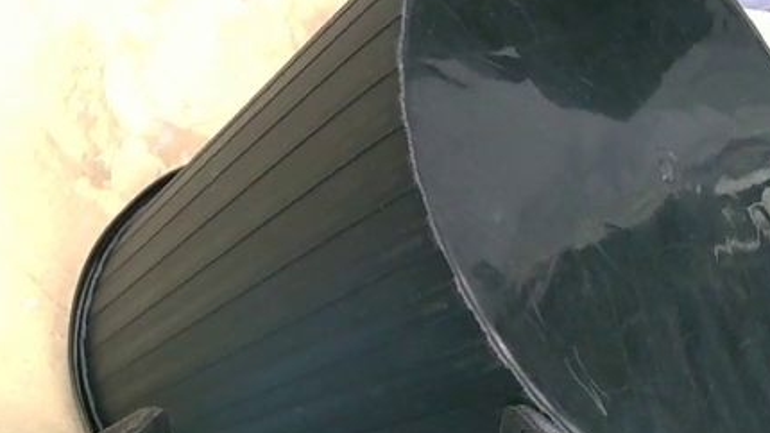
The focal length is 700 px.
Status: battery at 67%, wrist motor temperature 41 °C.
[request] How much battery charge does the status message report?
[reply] 67%
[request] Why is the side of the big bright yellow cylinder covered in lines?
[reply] The cylinder isn't bright yellow but a very dark greenish black, and the lines are grooves running along its side.
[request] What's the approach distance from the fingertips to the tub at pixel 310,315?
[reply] 4.1 centimetres
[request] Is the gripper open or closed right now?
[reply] It's open, with its two fingertips well apart at the bottom edge of the photo.
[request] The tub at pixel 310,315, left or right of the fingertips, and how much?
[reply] left by 0.8 centimetres
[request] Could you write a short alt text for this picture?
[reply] Close-up of a dark, ribbed cylindrical object with a glossy, scuffed end, lying on a pale, blotchy surface.
